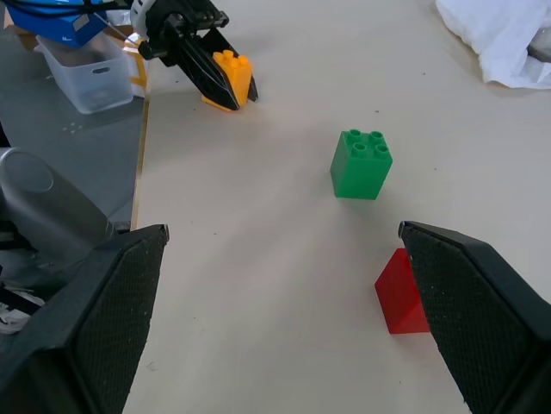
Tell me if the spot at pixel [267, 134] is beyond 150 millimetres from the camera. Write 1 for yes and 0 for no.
1

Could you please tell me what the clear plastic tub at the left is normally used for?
Storing things

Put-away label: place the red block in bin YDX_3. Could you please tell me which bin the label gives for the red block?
The red block should go in bin YDX_3.

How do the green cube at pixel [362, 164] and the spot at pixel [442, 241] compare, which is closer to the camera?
The spot at pixel [442, 241].

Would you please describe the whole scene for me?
A pale tabletop is seen between two dark gripper fingers, with a green studded block on it and a red block partly hidden by the right finger. At the top left, another black gripper is at an orange studded block, and a clear plastic tub and a blue object are beyond the table's edge. Some white material lies in the top right corner.

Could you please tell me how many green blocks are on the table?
One green block

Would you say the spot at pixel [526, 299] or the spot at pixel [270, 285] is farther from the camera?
The spot at pixel [270, 285].

